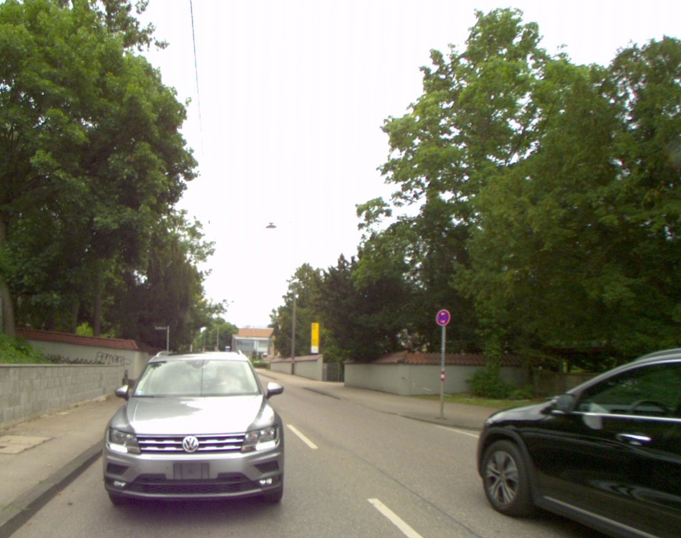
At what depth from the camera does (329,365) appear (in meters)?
41.7

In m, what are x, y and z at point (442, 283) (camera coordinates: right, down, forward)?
(4.64, 0.90, 26.68)

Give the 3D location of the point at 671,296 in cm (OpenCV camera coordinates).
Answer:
(813, 96, 1532)

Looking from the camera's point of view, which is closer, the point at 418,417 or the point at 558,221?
the point at 558,221

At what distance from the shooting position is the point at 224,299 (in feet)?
123

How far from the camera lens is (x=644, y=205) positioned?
49.6 ft

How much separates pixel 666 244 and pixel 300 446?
11.3 meters

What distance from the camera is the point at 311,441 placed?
9.24 meters

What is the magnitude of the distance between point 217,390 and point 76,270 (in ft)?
41.0

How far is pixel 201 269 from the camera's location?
36.6 metres

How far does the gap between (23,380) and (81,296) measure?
9445 mm

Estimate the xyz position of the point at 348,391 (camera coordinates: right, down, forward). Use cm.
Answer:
(28, 639, 2584)

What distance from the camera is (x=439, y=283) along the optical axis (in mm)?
26720

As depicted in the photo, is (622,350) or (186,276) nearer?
(622,350)

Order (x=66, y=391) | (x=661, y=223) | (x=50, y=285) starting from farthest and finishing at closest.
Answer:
1. (x=50, y=285)
2. (x=661, y=223)
3. (x=66, y=391)

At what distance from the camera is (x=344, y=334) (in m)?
29.2

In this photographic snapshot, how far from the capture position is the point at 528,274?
14810mm

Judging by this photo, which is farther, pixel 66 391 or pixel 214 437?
pixel 66 391

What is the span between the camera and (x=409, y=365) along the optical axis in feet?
76.3

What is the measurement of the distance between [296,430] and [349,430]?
4.29 ft

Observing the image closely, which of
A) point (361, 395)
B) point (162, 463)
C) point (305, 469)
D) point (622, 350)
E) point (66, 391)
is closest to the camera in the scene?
point (162, 463)

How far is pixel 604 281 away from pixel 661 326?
1965mm

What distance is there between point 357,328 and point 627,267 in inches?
573
